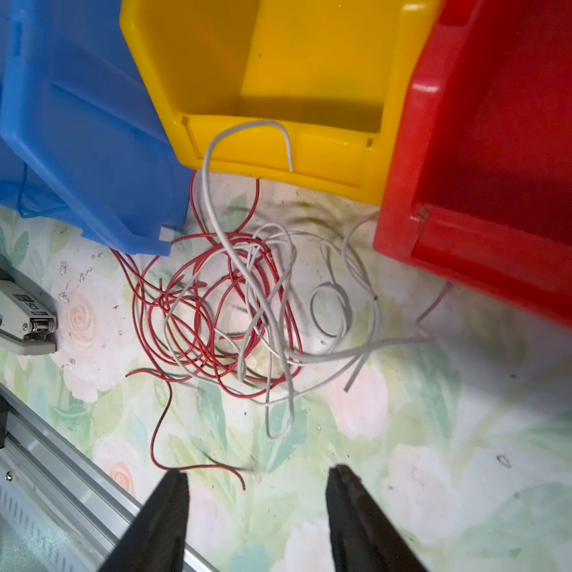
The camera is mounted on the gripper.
> How far to go forward till I'm level with the yellow bin at <197, 64> (centimeters)? No need to be exact.
13 cm
> Could you work out how far sideways the hand has to go to line up with the yellow bin at <197, 64> (centimeters)? No need to be exact.
3 cm to the left
> Need the left-right offset of the red bin at <530, 277> wrt the fingertips. (in centimeters) No need to be exact.
9 cm to the right
